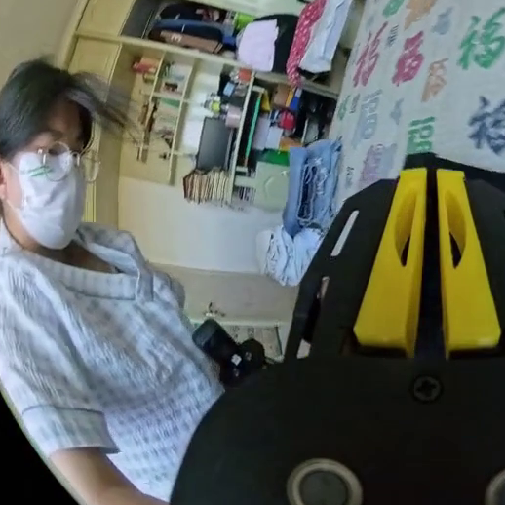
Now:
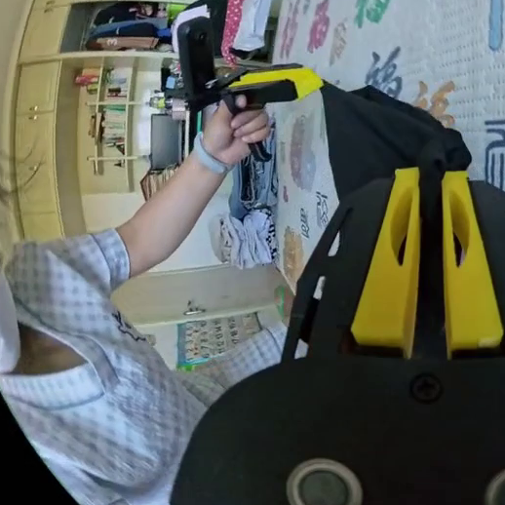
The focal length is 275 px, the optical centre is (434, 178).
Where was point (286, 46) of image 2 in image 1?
[362, 74]
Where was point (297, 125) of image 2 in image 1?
[372, 153]
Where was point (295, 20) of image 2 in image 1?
[376, 51]
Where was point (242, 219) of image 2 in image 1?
[293, 236]
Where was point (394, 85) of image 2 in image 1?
out of view
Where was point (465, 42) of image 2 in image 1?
out of view
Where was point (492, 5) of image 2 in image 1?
out of view
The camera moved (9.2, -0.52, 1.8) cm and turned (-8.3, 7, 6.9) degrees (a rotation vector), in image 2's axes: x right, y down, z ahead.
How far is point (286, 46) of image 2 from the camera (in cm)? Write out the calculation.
In image 1: (362, 74)
Lens distortion: too large to triangulate
Depth ≈ 76.8 cm
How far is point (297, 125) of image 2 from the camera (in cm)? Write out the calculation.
In image 1: (372, 153)
Lens distortion: too large to triangulate
Depth ≈ 62.4 cm
